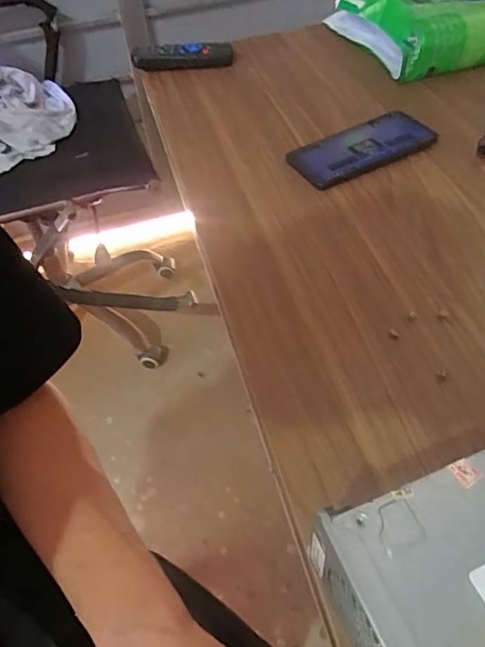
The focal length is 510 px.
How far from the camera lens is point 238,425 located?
45.64 inches

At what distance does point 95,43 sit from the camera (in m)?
1.16

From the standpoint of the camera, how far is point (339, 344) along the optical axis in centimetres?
39.8

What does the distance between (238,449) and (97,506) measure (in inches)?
31.87

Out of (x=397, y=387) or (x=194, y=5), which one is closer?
(x=397, y=387)

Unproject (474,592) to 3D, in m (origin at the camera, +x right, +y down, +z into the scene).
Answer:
(0.097, 0.112, 0.210)

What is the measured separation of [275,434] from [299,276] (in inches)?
6.03

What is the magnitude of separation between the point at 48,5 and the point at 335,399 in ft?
3.55

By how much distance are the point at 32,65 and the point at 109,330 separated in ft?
2.00

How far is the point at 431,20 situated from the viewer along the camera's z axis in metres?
0.66

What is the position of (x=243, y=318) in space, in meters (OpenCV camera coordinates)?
(0.001, -0.004, 0.420)

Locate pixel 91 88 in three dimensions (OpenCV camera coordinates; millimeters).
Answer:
(-328, -512, 1101)

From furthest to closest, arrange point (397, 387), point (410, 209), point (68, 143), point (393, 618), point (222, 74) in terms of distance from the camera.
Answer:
point (68, 143) > point (222, 74) > point (410, 209) > point (397, 387) > point (393, 618)

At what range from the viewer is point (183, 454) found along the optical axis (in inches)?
44.56

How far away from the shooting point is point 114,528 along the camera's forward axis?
325 millimetres

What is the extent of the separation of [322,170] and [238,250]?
139 mm

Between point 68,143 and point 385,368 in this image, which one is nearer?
point 385,368

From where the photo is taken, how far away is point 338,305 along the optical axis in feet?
1.38

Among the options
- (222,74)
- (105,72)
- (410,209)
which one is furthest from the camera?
(105,72)

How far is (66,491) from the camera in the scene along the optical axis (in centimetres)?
33.7

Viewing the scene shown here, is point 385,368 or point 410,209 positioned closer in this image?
point 385,368

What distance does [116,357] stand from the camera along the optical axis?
1.26 m

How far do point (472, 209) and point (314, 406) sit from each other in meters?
0.26
